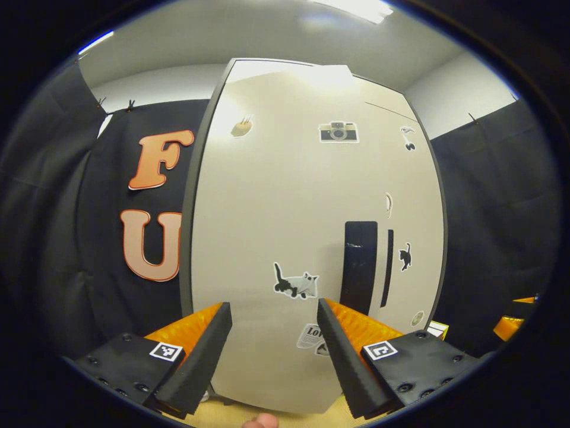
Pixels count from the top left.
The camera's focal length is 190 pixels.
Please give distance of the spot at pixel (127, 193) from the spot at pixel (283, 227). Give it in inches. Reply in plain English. Between the spot at pixel (127, 193) and the spot at pixel (283, 227), the distance is 28.8 inches.
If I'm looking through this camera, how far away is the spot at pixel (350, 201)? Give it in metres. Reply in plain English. Relative to the camera, the spot at pixel (350, 201) sits at a depth of 0.284 metres.
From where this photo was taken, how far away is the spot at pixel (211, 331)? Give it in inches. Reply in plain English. The distance from the camera to the spot at pixel (211, 331) is 3.6 inches.
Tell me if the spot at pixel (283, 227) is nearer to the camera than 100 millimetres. no
